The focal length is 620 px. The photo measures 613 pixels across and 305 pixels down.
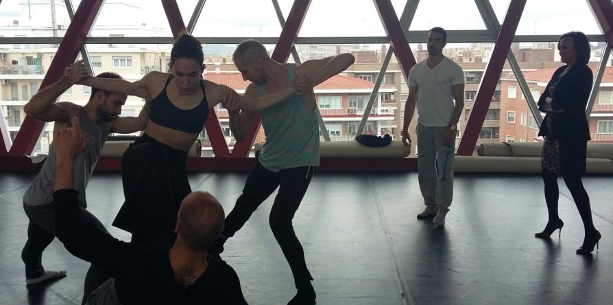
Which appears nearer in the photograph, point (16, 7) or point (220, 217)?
point (220, 217)

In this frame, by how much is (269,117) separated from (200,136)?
248 inches

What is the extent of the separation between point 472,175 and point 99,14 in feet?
19.4

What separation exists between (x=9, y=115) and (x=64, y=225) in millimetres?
8798

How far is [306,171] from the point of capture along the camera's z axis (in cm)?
358

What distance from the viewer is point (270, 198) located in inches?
267

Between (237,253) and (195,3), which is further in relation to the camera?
(195,3)

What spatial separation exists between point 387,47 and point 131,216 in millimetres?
6915

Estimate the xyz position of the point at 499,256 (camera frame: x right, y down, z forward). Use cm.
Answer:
(142, 77, 460)

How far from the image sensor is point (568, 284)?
3.98 meters

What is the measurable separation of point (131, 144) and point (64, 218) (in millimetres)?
1322

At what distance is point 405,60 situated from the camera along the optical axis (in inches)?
347

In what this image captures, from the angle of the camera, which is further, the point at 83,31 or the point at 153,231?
the point at 83,31

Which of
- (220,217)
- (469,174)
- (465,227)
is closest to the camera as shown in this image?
(220,217)

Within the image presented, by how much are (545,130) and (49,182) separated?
3.53 metres

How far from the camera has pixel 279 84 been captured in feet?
11.9

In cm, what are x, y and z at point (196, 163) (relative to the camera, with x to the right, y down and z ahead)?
(-154, 15, 875)

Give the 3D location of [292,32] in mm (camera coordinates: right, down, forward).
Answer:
(-198, -1687, 8802)

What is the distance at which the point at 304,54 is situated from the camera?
9513 mm

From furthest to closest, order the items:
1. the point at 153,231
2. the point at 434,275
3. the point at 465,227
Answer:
the point at 465,227
the point at 434,275
the point at 153,231

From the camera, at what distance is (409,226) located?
551 cm

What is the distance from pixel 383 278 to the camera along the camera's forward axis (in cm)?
413

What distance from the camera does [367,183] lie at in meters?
7.75
